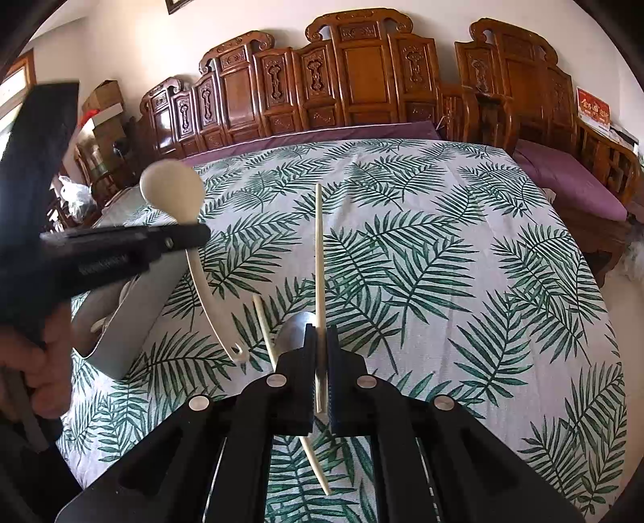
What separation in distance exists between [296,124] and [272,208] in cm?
100.3

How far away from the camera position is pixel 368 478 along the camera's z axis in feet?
0.394

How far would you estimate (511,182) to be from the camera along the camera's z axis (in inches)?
12.77

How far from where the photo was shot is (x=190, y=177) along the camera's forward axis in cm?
16.1

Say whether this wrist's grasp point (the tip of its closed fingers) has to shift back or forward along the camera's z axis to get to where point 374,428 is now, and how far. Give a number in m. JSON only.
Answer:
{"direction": "back", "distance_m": 0.071}

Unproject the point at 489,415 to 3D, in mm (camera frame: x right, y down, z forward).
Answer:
(124, 106, 127)

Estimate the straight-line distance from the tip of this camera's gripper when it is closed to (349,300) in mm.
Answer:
102

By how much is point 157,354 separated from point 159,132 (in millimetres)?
1906

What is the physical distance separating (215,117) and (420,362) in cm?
160.8

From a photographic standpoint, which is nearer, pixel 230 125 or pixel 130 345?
pixel 130 345

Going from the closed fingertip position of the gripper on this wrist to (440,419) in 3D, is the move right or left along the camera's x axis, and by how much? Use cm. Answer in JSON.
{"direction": "right", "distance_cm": 3.3}

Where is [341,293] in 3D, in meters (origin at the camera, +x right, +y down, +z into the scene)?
(0.020, 0.021, 0.234)

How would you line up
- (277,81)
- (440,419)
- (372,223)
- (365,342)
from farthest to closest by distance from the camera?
1. (277,81)
2. (372,223)
3. (365,342)
4. (440,419)

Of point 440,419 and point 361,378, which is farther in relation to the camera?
point 361,378

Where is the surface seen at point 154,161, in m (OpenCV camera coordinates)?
(-1.316, -0.875, 1.497)

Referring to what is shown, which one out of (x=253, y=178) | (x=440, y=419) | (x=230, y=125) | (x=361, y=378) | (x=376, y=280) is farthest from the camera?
(x=230, y=125)

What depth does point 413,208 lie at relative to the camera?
0.307m

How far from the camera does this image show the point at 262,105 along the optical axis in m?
1.100

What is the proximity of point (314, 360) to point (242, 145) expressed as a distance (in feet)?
4.410

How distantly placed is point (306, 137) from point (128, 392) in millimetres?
1102

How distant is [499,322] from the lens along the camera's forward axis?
17.6 centimetres

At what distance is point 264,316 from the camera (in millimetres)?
229

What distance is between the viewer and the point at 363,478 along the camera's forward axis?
12.1cm

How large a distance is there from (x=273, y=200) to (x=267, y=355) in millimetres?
266

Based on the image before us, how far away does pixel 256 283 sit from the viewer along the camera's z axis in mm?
265

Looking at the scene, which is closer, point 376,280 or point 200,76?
point 376,280

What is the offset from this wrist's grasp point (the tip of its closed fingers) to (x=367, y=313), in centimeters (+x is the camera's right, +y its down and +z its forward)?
(4.0, 0.0, 8.5)
